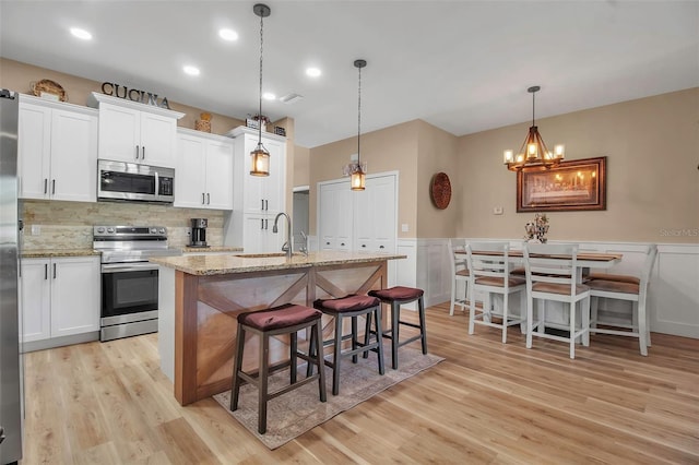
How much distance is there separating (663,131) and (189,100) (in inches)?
226

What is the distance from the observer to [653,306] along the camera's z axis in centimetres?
402

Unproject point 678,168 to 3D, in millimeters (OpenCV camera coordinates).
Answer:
(3779, -733, 3928)

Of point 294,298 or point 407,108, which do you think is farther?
point 407,108

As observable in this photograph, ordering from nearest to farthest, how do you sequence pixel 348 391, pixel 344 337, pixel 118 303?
1. pixel 348 391
2. pixel 344 337
3. pixel 118 303

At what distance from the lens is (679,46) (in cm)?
305

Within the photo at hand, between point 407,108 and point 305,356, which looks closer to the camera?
point 305,356

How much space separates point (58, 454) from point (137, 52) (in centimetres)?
322

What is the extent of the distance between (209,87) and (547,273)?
14.0 ft

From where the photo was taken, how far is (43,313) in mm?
3166

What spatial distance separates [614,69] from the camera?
3.46 meters

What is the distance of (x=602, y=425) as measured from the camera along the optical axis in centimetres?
205

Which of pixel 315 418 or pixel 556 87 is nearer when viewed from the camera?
pixel 315 418

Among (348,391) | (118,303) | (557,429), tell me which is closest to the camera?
(557,429)

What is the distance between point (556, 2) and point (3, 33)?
176 inches

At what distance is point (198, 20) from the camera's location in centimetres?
271

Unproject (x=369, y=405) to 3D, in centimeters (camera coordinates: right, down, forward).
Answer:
(13, 114, 225)

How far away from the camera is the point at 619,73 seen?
3.55 m

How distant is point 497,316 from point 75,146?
16.5ft

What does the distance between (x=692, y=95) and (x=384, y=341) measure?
440 centimetres

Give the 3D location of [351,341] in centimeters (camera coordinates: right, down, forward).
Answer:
(2, 101, 319)

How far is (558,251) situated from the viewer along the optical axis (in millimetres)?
3143

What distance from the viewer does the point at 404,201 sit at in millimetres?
5121
